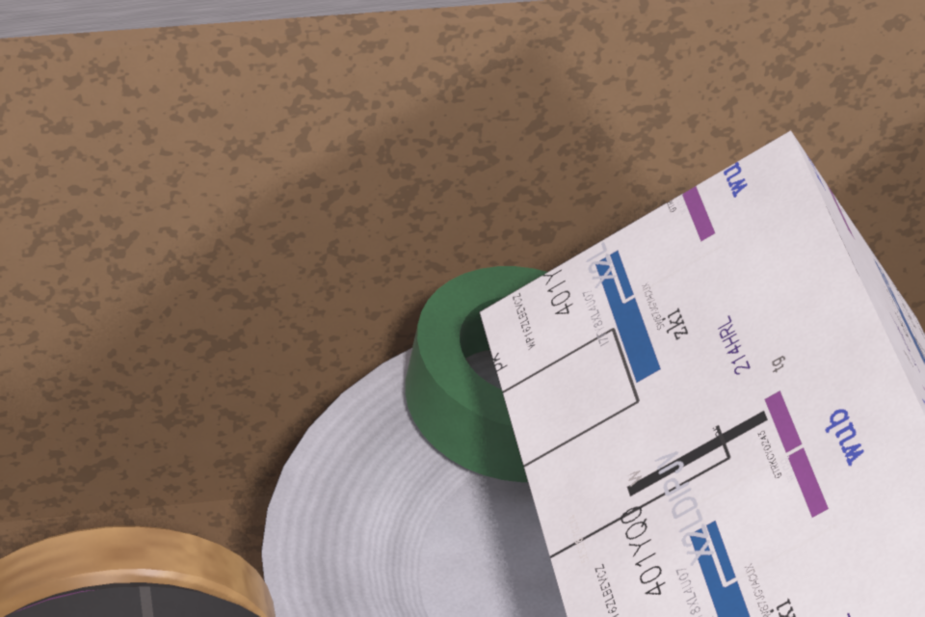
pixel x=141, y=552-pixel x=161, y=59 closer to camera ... Pixel x=141, y=552
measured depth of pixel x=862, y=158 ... 0.667 metres
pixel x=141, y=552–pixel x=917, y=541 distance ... 0.165 metres
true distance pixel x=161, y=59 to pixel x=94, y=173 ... 0.039 metres
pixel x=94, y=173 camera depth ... 0.624 metres
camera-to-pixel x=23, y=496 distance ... 0.703 metres
